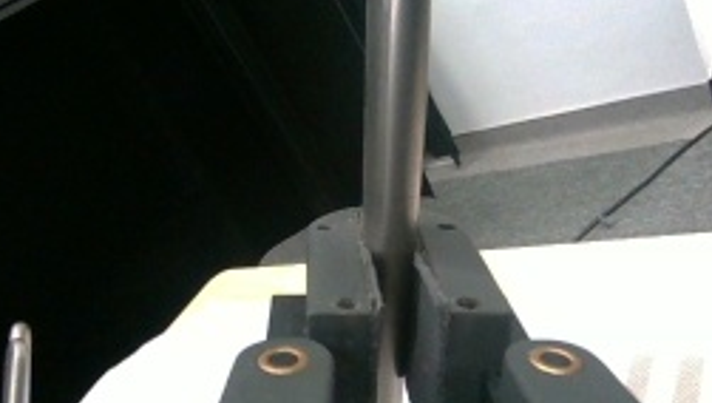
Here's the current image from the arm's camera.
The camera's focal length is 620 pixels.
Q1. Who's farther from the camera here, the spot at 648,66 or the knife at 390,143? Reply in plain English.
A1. Between the knife at 390,143 and the spot at 648,66, the one that lies farther from the camera is the spot at 648,66.

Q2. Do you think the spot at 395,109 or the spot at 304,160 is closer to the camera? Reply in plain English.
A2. Between the spot at 395,109 and the spot at 304,160, the one more in the foreground is the spot at 395,109.

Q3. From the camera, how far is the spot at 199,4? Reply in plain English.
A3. The distance from the camera to the spot at 199,4 is 1.44 metres.

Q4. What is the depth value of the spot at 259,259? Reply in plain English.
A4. The spot at 259,259 sits 1.70 metres from the camera.

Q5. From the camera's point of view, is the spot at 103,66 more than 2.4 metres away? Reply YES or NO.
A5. NO.

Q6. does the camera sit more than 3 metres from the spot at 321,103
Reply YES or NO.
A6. NO.

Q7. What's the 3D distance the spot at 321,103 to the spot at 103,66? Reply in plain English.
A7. The spot at 321,103 and the spot at 103,66 sit about 0.52 metres from each other.

